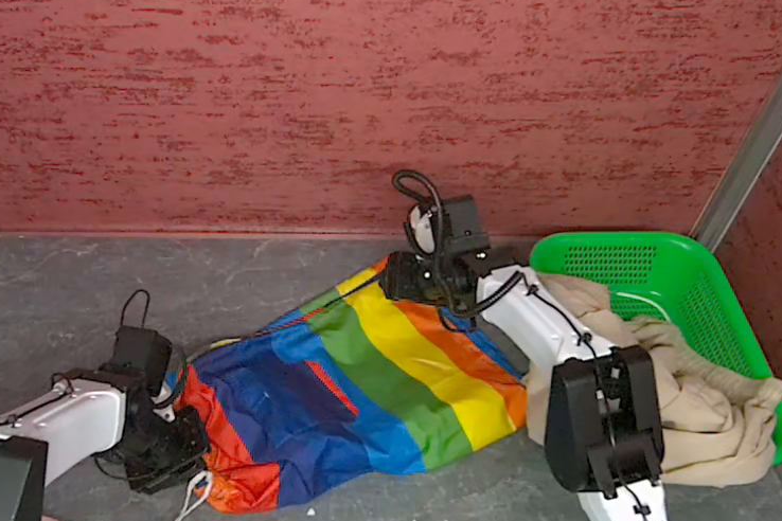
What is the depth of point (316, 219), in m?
1.25
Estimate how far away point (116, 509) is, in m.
0.94
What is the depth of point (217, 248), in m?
1.23
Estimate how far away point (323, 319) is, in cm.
111.9
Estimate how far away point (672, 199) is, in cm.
122.4
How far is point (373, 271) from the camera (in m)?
1.18
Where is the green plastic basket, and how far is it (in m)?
(671, 277), 1.097 m
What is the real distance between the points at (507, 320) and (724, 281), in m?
0.45
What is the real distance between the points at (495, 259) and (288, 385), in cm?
32.1
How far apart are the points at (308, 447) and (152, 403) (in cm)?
22.7
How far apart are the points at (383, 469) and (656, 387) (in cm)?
35.8
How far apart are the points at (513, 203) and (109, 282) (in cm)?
64.7
